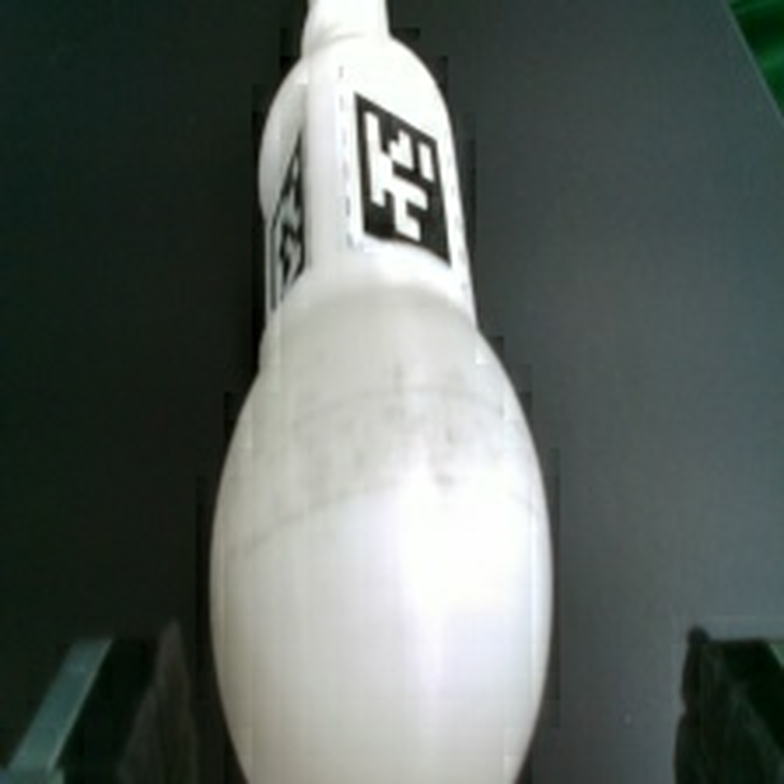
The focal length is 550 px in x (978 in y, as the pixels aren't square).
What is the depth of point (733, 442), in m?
0.139
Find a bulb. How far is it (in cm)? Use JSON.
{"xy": [379, 586], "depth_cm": 7.5}
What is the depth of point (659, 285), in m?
0.149
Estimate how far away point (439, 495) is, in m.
0.077
